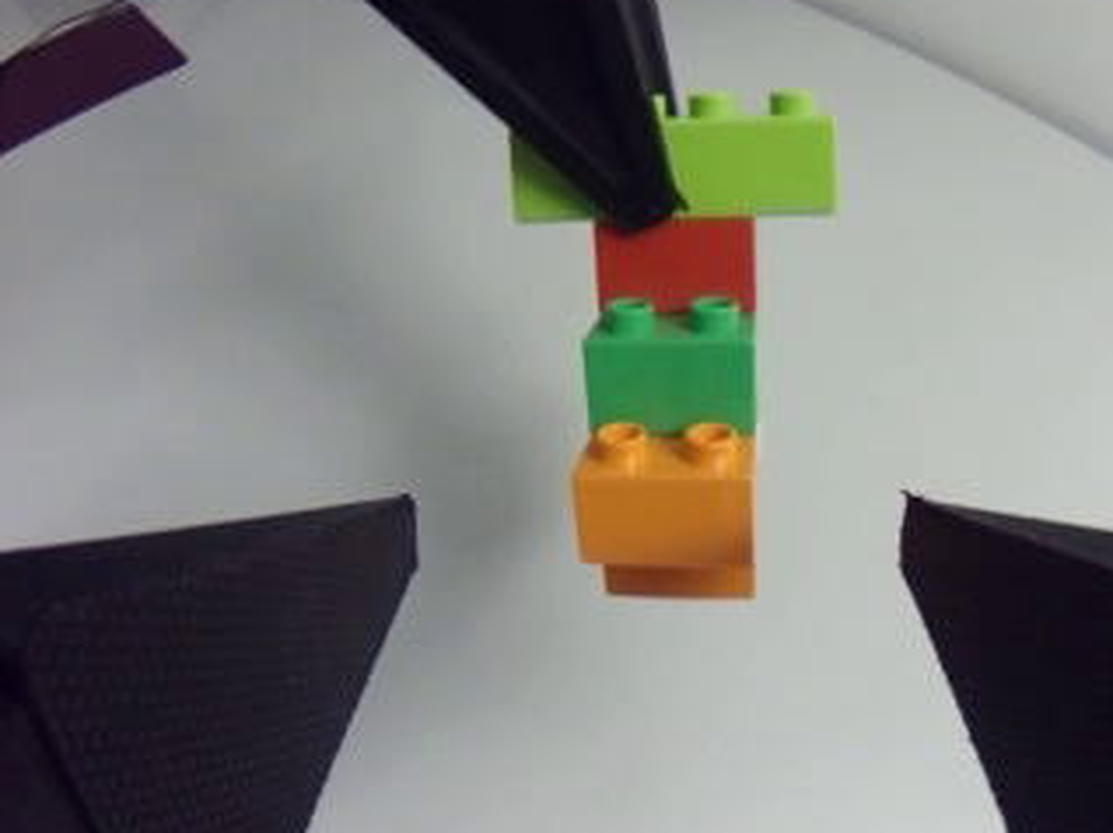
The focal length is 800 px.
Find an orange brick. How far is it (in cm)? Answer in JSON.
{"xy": [666, 491], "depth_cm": 12.9}
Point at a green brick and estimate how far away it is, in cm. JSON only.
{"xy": [666, 358], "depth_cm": 14.1}
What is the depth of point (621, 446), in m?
0.133
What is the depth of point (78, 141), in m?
0.500
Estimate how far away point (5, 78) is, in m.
0.582
